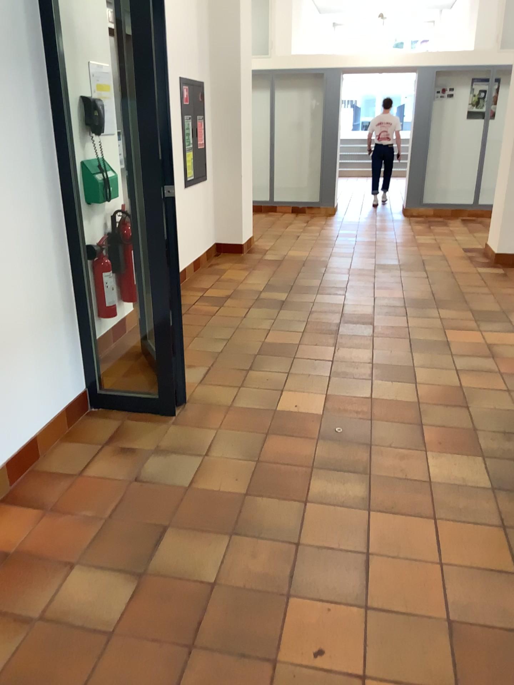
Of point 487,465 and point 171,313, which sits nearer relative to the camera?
point 487,465

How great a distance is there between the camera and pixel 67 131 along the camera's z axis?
104 inches

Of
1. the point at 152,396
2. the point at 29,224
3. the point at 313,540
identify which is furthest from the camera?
the point at 152,396

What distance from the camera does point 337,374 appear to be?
345cm

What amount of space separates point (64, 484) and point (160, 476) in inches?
15.9

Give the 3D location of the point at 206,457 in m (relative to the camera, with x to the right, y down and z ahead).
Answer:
(-0.23, 0.56, 2.61)

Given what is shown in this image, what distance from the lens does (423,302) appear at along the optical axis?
4727 millimetres

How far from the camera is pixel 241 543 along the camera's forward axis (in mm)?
2092

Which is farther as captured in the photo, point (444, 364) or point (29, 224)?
point (444, 364)

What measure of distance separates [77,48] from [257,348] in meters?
2.06

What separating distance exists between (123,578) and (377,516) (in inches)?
38.5

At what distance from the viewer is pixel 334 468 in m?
2.54

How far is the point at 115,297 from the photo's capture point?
3.78m

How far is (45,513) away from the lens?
2244 millimetres

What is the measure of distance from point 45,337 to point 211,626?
1.49 m

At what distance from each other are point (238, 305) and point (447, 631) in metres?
3.25

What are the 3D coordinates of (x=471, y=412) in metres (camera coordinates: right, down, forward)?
(1.13, 0.41, 3.00)

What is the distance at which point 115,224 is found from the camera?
145 inches

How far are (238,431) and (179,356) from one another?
0.82 metres

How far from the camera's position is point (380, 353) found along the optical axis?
3758 millimetres

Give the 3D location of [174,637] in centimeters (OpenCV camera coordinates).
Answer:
(-25, 91, 171)

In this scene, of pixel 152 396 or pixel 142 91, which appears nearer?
pixel 142 91

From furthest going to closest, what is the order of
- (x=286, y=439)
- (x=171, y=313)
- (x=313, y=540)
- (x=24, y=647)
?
(x=171, y=313), (x=286, y=439), (x=313, y=540), (x=24, y=647)
